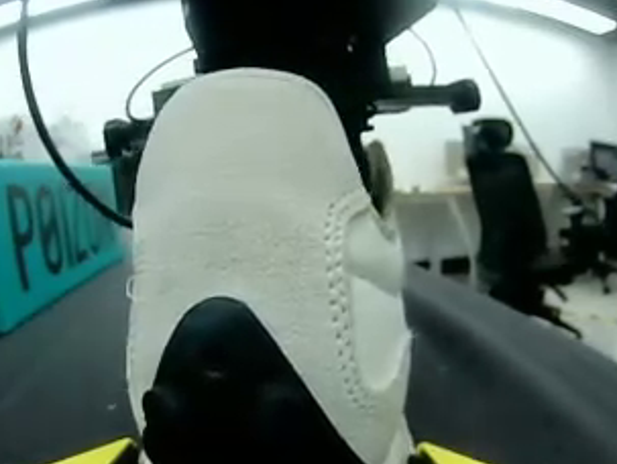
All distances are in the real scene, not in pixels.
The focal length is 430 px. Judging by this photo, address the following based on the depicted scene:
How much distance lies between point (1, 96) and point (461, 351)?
3.838 metres

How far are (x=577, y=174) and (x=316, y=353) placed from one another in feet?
14.953

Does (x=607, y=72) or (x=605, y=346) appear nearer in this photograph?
(x=605, y=346)

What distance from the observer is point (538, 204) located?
177.4cm

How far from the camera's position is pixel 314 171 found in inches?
3.36

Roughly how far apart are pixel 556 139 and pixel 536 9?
1283 millimetres

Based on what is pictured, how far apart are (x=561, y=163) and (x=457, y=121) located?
128.8cm

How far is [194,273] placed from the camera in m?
0.078

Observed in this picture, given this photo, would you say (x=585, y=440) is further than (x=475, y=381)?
No

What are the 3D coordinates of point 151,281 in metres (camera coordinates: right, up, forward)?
(-0.031, -0.009, 0.081)

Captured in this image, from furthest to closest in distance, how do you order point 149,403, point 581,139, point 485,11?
point 581,139
point 485,11
point 149,403

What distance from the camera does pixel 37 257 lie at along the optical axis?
0.381m

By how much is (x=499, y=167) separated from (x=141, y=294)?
195.9 centimetres

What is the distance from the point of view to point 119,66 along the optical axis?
289.6 centimetres

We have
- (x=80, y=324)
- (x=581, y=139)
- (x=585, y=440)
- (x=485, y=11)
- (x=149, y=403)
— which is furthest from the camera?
(x=581, y=139)

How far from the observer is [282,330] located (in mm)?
71

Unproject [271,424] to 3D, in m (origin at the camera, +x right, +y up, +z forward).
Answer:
(-0.006, -0.031, 0.065)

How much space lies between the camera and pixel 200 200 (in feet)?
0.269

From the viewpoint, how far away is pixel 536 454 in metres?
0.123

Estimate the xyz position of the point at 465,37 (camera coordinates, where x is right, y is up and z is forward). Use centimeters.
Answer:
(139.3, 175.6, 337.8)

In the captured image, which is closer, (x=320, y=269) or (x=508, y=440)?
(x=320, y=269)

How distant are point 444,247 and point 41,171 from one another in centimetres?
332.3

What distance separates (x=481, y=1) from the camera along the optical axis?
11.007ft
